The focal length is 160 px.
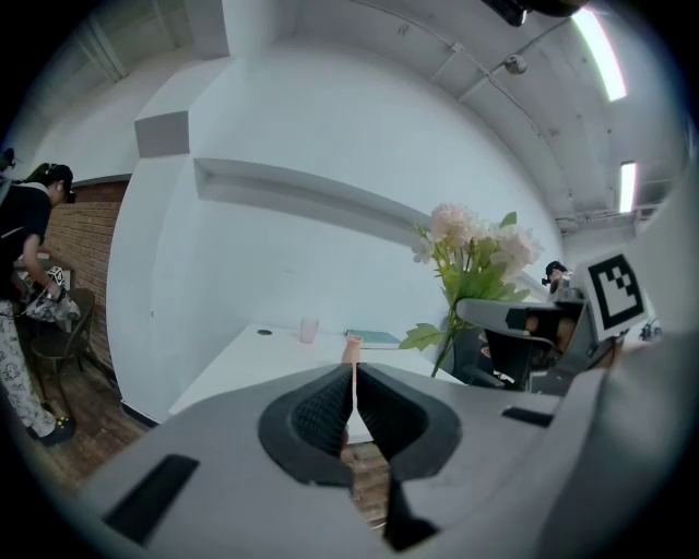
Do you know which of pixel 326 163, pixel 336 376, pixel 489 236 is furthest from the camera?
pixel 326 163

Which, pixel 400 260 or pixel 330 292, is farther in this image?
pixel 400 260

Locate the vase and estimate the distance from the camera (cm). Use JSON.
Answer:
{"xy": [352, 351], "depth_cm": 43.9}

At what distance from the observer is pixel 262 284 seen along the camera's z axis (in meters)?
0.760

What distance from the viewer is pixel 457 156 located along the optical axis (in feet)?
3.047

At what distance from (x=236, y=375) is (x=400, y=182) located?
104.4cm

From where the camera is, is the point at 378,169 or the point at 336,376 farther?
the point at 378,169

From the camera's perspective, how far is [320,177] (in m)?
0.683

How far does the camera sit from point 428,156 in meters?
0.846

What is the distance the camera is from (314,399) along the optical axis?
0.063m

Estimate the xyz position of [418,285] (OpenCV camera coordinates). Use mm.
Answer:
(436, 44, 1015)

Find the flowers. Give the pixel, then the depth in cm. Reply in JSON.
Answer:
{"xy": [472, 246], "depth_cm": 16.0}

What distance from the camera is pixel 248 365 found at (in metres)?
0.400

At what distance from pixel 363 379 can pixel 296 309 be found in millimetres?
774

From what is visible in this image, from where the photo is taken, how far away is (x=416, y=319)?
1013 millimetres

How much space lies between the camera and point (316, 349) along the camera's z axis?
621 millimetres

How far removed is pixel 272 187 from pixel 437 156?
41.10 inches

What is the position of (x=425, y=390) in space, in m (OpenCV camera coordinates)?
(0.035, 0.052, 0.065)

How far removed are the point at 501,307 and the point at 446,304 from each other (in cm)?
112.5
